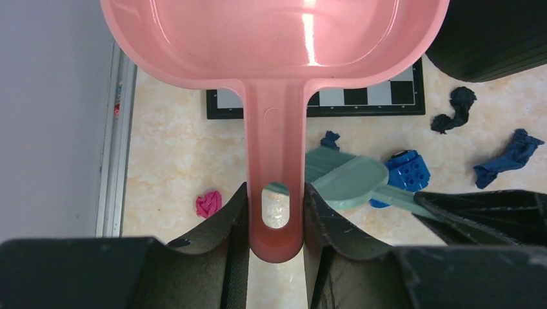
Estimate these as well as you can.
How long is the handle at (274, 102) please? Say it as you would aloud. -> Three inches
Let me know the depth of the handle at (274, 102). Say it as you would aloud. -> Five inches
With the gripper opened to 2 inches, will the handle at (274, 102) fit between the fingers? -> Yes
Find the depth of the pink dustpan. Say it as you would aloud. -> Six inches
